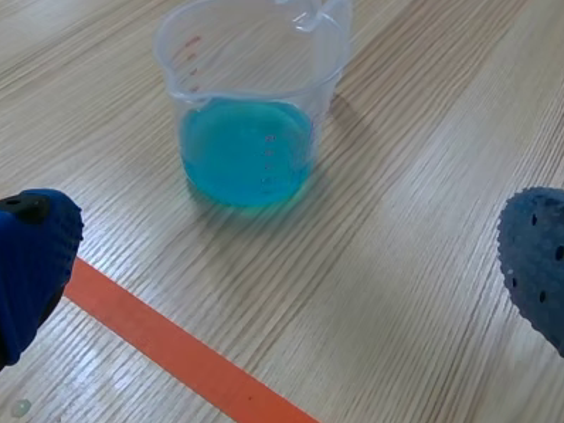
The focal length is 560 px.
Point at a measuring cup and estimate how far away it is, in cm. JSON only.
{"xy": [252, 61], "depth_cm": 32.4}
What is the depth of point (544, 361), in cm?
24.9
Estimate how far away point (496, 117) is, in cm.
36.5
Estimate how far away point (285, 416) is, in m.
0.231
